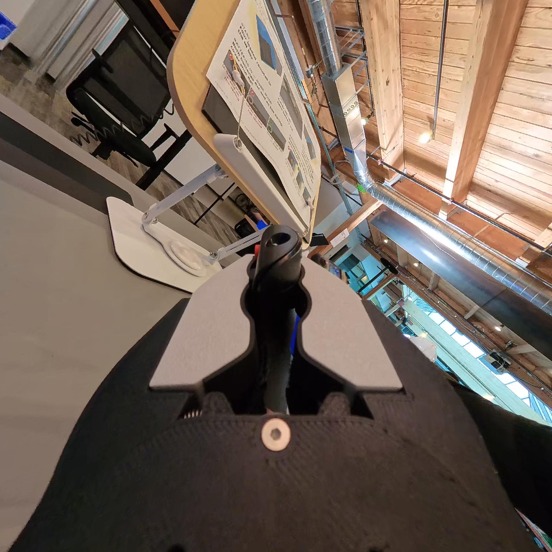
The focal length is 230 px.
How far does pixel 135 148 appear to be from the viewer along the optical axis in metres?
1.596

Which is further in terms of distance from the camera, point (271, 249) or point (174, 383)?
point (271, 249)

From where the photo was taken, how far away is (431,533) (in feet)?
0.122

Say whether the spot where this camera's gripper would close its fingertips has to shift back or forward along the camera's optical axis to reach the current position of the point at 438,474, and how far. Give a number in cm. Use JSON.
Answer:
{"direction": "back", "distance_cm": 10.0}

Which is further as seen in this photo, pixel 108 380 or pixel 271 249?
pixel 271 249

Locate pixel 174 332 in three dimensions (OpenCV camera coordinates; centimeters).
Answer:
(-3.4, 1.9, 7.8)

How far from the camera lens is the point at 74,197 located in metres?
0.271

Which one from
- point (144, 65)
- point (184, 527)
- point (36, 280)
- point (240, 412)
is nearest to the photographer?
point (184, 527)

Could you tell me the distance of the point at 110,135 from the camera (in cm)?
147.5

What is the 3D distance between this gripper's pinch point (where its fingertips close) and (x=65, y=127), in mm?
3341

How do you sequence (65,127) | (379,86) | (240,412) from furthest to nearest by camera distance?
1. (379,86)
2. (65,127)
3. (240,412)

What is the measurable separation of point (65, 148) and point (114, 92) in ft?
6.360

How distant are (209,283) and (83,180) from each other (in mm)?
339

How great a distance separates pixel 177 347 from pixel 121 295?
0.609 feet

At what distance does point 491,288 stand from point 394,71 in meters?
3.407

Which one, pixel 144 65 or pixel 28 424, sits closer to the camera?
pixel 28 424

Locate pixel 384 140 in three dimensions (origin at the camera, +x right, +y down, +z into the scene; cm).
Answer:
(174.9, -218.4, 373.2)

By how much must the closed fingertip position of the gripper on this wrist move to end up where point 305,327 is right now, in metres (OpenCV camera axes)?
(0.009, 0.028, -0.063)

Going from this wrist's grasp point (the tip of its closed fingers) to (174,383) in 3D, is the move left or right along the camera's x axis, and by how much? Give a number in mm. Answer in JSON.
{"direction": "left", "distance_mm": 28}

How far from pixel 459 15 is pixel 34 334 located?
3.697 metres

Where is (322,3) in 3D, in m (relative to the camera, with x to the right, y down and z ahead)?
(0.479, -2.810, 2.391)

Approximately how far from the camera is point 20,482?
0.098m

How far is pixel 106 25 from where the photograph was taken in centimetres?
274.5

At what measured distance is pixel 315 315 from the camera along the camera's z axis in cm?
8.4

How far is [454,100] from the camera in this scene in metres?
2.779

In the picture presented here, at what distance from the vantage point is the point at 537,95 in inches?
83.92

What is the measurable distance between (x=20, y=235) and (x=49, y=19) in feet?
14.006
